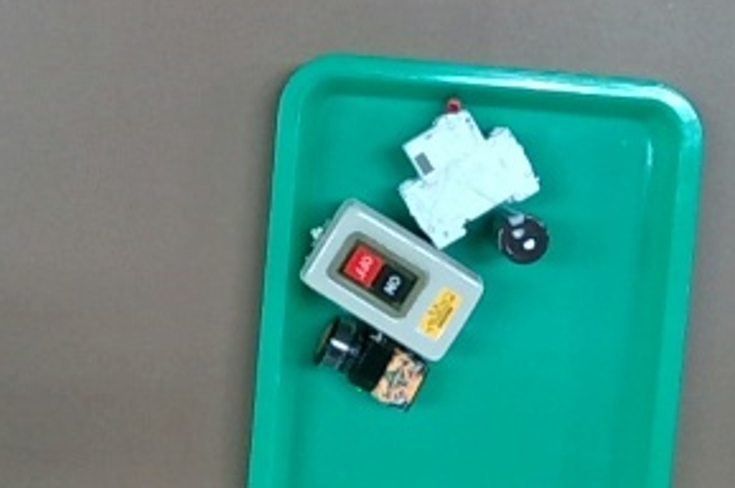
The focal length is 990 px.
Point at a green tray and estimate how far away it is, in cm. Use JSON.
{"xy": [550, 407], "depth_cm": 63.6}
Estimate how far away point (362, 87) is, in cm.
61.5
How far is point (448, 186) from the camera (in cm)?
59.7
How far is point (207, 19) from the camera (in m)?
0.62
